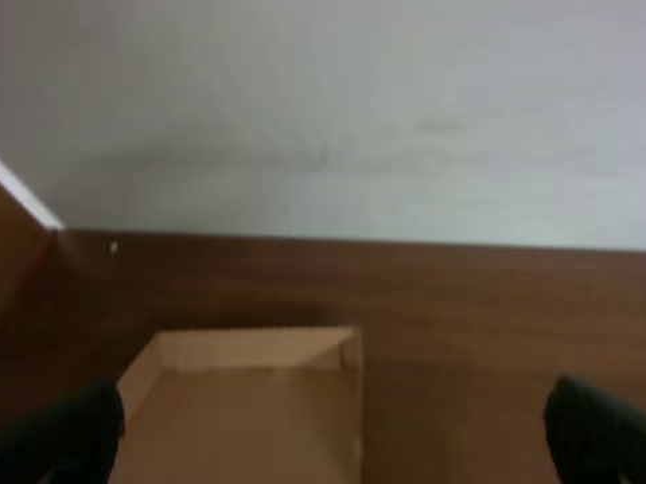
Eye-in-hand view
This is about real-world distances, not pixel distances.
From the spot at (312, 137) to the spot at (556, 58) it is 22.1 cm.
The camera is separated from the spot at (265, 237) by 58.2 cm.
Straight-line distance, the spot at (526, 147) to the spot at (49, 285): 60.7 cm.
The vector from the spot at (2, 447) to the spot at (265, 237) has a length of 51.9 cm.
